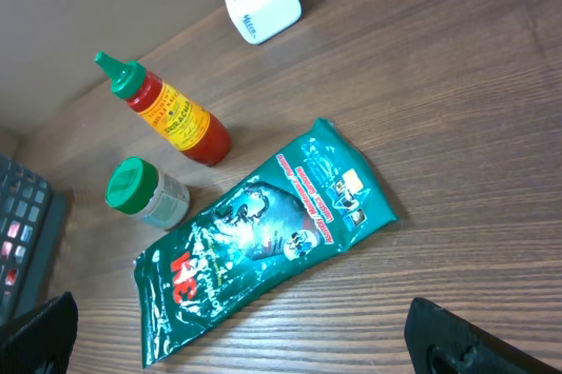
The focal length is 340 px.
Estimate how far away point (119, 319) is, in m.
0.425
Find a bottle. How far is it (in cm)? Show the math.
Position in the image: (189, 126)
Endpoints: (95, 57), (224, 154)
Apparent span = √((224 − 95)² + (154 − 57)²) = 161 px
Actual span ≈ 17.7 cm
Depth = focal length × actual span / apparent span = 340 × 17.7 / 161 = 37.4 cm
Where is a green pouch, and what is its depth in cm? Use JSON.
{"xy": [306, 207], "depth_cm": 32.1}
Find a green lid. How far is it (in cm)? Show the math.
Position in the image: (133, 182)
Endpoints: (120, 211), (143, 160)
Apparent span = √((143 − 120)² + (211 − 160)²) = 56 px
Actual span ≈ 6.3 cm
Depth = focal length × actual span / apparent span = 340 × 6.3 / 56 = 38.2 cm
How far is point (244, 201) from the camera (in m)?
0.366
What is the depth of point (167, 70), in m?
0.633
